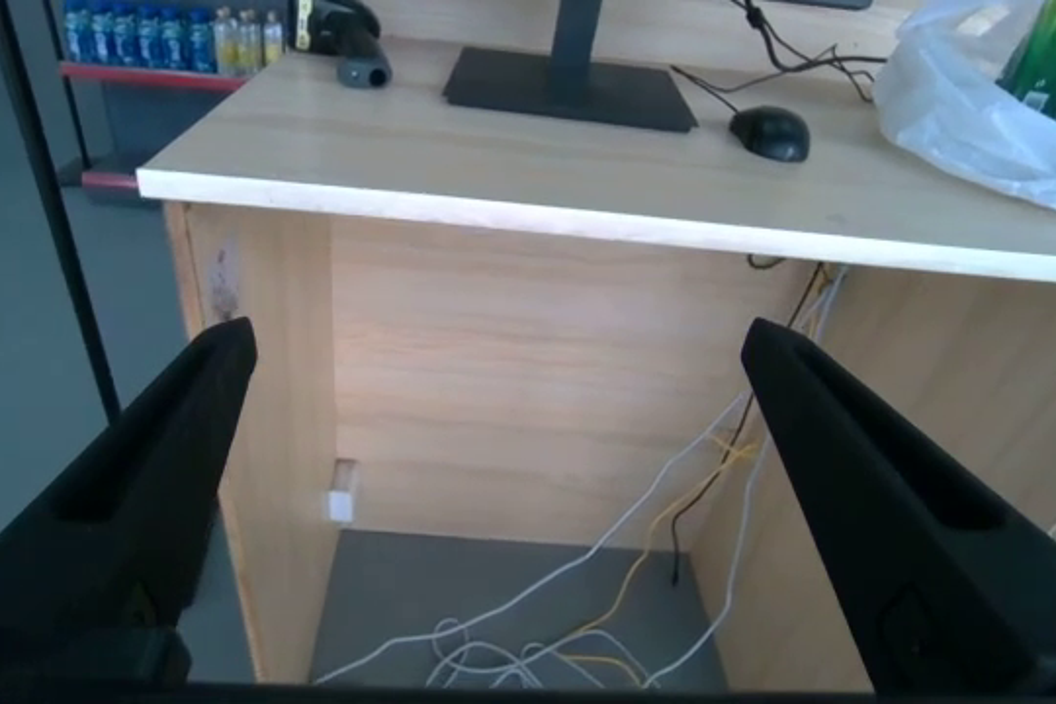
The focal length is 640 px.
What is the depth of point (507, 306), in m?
0.952
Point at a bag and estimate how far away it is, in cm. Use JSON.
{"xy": [951, 118], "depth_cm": 49.9}
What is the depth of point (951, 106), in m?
0.499
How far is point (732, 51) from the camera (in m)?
0.767
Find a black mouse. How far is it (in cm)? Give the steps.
Pixel: (767, 128)
Endpoints: (734, 133), (808, 133)
Size in pixels = 808 - 734 = 74 px
True size ≈ 5.7 cm
Distance = focal length · true size / size in pixels = 640 · 5.7 / 74 = 49.3 cm
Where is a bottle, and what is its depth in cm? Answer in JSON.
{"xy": [194, 42], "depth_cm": 148.0}
